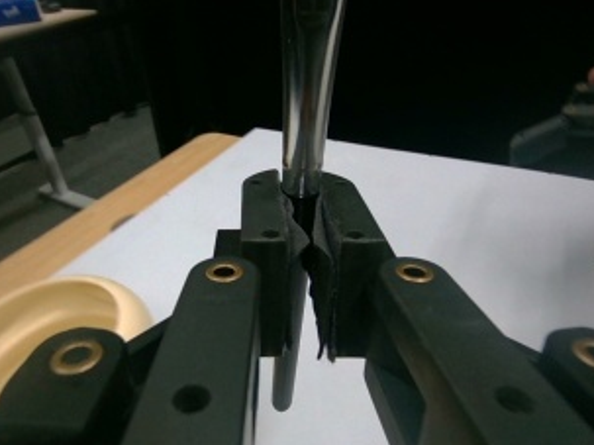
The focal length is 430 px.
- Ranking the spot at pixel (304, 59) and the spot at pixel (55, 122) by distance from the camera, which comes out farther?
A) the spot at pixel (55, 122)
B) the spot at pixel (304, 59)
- A
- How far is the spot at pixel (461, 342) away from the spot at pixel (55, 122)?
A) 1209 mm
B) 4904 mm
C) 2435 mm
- C
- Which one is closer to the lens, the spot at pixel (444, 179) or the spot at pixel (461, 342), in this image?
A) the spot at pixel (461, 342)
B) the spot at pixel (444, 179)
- A
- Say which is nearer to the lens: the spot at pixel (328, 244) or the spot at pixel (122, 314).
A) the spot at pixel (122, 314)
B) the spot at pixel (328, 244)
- B
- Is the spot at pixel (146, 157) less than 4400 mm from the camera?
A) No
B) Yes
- B
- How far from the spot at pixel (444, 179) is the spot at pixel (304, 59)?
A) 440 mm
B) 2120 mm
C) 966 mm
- A
